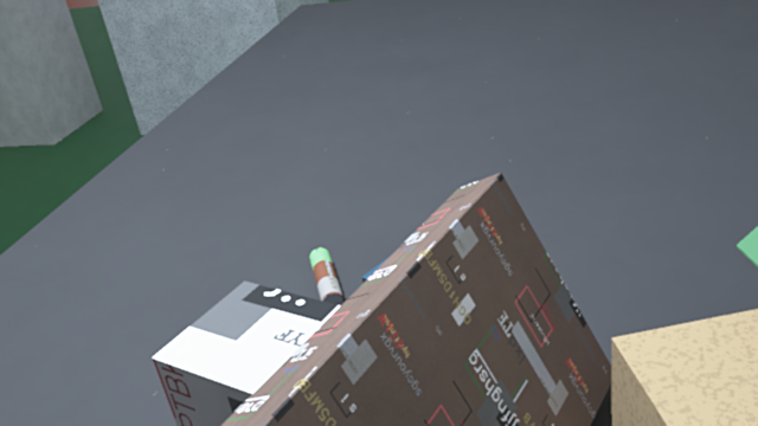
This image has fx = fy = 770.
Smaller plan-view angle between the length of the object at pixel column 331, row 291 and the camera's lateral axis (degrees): 78
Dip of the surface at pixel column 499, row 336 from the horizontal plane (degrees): 63
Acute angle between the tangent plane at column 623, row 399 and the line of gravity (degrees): 0
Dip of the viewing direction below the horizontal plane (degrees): 28
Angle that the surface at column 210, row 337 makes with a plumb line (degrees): 90
